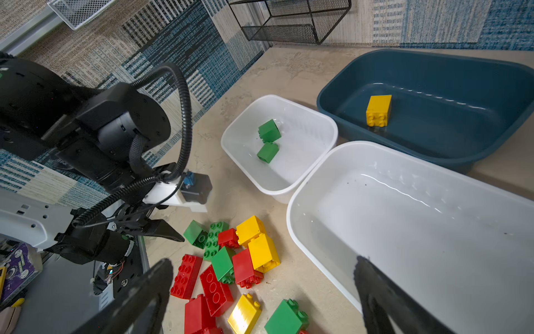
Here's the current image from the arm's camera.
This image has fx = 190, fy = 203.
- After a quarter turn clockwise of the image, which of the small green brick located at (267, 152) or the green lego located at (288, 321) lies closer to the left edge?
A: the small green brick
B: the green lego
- B
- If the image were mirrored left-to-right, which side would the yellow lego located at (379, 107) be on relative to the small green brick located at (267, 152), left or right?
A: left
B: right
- A
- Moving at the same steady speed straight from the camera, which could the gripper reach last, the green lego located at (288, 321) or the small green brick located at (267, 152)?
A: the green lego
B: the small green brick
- B
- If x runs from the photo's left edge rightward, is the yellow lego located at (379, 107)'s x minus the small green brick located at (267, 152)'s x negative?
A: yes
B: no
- B
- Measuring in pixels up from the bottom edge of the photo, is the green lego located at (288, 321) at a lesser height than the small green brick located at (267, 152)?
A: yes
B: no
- A
